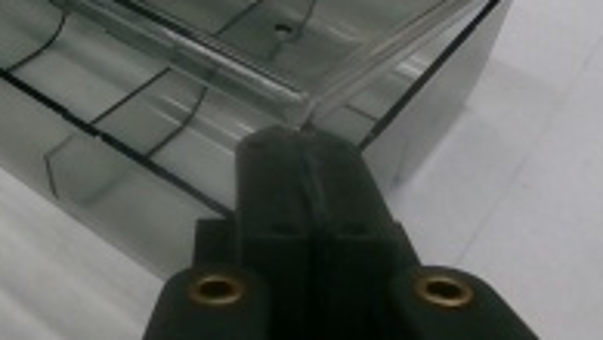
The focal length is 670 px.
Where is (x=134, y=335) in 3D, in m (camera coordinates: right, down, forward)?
(-0.037, 0.037, 0.148)

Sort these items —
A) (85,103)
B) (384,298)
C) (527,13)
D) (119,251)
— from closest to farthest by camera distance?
(384,298)
(119,251)
(85,103)
(527,13)

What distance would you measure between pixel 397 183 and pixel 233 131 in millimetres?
49

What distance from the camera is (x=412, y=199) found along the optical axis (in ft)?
0.612

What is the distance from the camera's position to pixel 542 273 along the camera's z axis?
175 millimetres

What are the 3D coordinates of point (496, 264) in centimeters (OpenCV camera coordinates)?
(4.8, 2.4, 17.5)

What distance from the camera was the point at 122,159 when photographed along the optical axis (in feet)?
0.410

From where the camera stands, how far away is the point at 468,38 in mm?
167

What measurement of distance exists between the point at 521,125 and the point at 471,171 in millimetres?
30

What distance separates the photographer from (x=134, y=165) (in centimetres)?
12.3

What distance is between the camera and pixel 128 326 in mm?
149

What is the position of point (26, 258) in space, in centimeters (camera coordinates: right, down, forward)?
(-6.7, 2.1, 15.8)

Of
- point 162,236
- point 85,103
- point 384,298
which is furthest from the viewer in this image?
point 85,103

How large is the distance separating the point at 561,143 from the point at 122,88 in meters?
0.134

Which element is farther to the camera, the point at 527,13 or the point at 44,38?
the point at 527,13

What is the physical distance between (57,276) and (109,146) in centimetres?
4.8

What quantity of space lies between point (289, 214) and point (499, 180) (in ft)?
0.433

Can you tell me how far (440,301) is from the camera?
6.7 cm

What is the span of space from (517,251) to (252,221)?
0.396ft

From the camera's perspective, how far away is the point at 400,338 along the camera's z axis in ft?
0.213

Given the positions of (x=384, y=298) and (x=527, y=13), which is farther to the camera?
(x=527, y=13)

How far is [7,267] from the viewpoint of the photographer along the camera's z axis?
6.11 inches

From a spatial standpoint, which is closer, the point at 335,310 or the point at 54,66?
the point at 335,310
